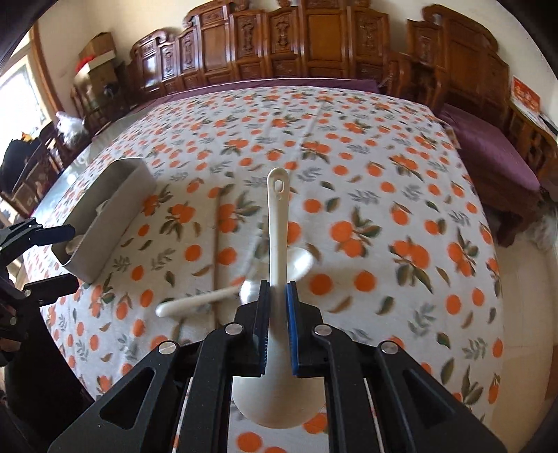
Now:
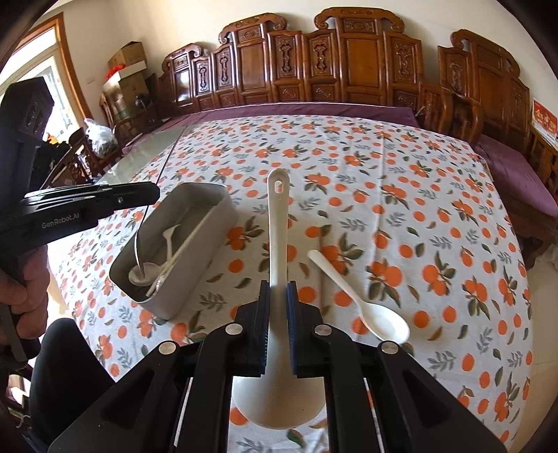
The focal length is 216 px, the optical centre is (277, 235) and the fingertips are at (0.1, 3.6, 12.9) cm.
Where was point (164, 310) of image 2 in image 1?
[86, 275]
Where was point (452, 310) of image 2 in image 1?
[370, 276]
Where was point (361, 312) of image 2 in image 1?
[242, 272]
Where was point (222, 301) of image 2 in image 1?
[128, 263]
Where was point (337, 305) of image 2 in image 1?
[220, 264]
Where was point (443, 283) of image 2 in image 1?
[359, 243]
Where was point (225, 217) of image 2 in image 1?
[141, 187]
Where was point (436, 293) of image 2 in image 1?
[347, 254]
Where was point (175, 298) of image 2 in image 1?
[92, 262]
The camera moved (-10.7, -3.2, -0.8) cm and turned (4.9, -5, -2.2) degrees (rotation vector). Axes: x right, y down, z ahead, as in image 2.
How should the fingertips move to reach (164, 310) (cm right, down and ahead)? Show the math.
Match in image 1: (86, 275)
Lens distortion: too large to triangulate
Estimated depth ~ 22.1 cm
Right of the camera ~ -13.6 cm
Down from the camera ~ 9.0 cm
Offset = (right, down, depth) - fingertips = (-13.6, 9.0, 22.1) - (0.1, 3.6, 12.9) = (-13.7, 5.4, 9.2) cm
Between the fingers? no
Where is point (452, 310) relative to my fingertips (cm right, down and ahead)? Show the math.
Match in image 1: (370, 276)
Lens distortion: too large to triangulate
Estimated depth ~ 18.0 cm
Right of the camera ~ 20.7 cm
Down from the camera ~ 8.9 cm
Offset = (right, down, depth) - fingertips = (20.7, 8.9, 18.0) - (0.1, 3.6, 12.9) = (20.6, 5.3, 5.1) cm
Between the fingers? no
